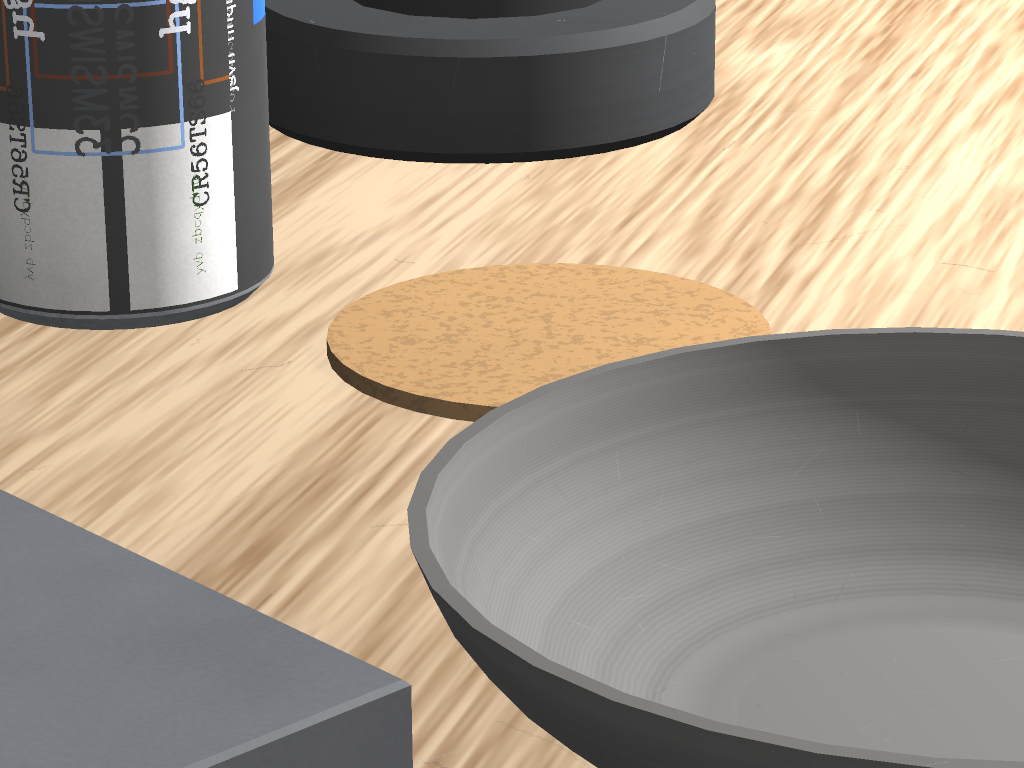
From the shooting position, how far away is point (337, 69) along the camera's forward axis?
2.713 ft

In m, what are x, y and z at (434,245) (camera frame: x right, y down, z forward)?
(-0.020, -0.035, 0.757)

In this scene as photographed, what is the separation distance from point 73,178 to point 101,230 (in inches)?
0.53

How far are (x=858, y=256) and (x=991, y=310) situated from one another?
0.165 feet

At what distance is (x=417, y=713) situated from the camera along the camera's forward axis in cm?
50.9

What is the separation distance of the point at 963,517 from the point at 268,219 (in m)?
0.225

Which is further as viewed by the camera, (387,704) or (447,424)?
(447,424)

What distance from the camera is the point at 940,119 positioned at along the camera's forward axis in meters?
0.869

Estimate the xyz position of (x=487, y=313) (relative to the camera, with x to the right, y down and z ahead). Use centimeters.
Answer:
(-0.6, -1.6, 69.4)

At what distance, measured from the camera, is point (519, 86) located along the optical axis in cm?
81.7

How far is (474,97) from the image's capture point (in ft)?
2.682

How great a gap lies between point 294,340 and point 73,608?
0.973ft

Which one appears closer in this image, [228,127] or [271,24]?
[228,127]

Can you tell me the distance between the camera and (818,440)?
22.06 inches

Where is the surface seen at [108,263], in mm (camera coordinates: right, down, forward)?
(-92, -28, 688)

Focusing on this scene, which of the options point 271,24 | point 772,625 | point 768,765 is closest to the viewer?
point 768,765

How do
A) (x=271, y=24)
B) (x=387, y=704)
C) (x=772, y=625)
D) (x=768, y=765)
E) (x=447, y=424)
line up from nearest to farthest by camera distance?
(x=387, y=704) < (x=768, y=765) < (x=772, y=625) < (x=447, y=424) < (x=271, y=24)

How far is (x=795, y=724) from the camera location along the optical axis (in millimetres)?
495

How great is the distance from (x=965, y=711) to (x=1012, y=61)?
1.534 feet

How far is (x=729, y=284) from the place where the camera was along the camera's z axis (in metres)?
0.726

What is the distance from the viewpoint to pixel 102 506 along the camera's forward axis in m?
0.596

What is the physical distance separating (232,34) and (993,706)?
27.1 centimetres

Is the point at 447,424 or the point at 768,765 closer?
the point at 768,765
